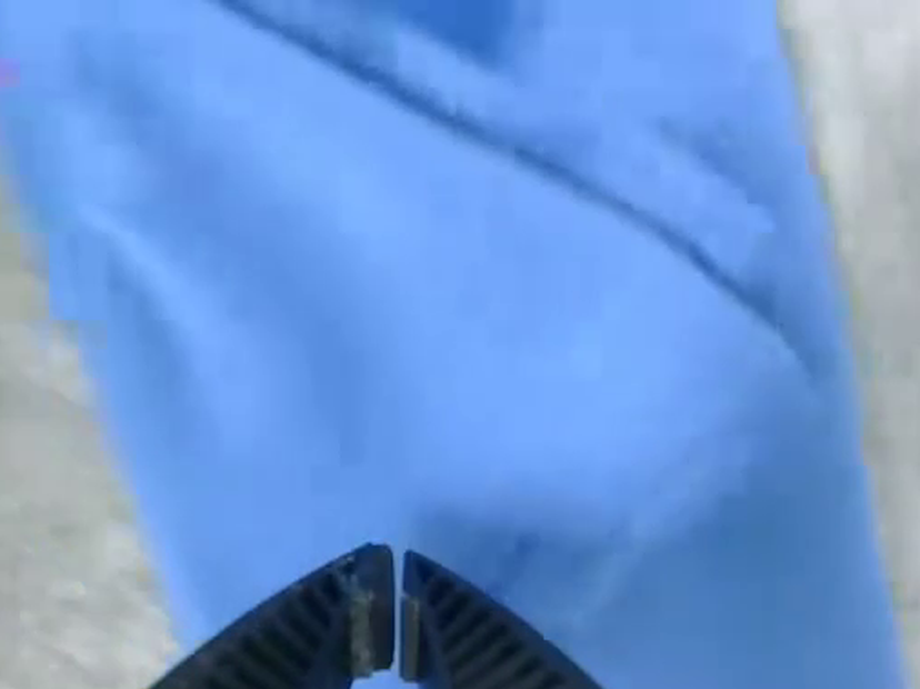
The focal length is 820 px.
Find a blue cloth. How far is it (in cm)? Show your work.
Position in the image: (457, 280)
Opposite edges: (134, 490), (849, 369)
Size in pixels = √((849 - 134)² + (490 - 369)²) = 725 px
Physical size ≈ 12.0 cm
Distance from the camera = focal length × physical size / size in pixels = 820 × 12.0 / 725 = 13.6 cm
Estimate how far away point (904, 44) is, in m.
0.116
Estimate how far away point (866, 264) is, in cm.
12.9
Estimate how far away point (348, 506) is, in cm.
13.8
